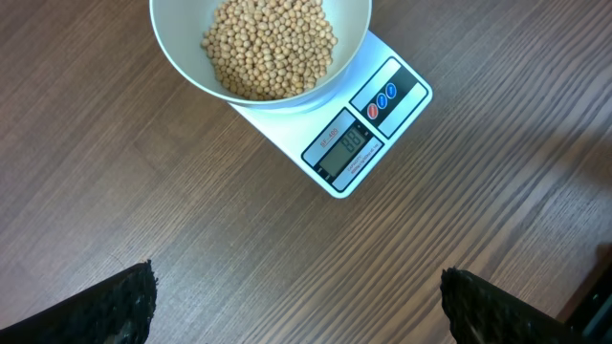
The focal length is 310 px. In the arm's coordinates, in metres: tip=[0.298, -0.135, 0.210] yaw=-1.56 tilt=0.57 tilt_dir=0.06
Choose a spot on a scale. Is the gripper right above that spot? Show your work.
Scale: pixel (337, 135)
Going straight down, the gripper lands at: (311, 231)
Error right in the picture: about 0.024 m
Error up in the picture: about 0.095 m
Picture right, in the arm's axes = (cos(yaw), sin(yaw)) = (cos(-1.56), sin(-1.56)) = (0.011, -1.000)
Picture up, in the arm's axes = (-sin(yaw), cos(yaw)) = (1.000, 0.011)
Move = error right * picture right + error up * picture up = 0.024 * (0.011, -1.000) + 0.095 * (1.000, 0.011) = (0.095, -0.023) m
Target = tip + move = (0.298, -0.135) + (0.095, -0.023) = (0.393, -0.158) m
Length of the move = sqrt(0.095^2 + (-0.023)^2) = 0.098 m
Lined up (within 0.02 m)? 0.098 >= 0.02, so no
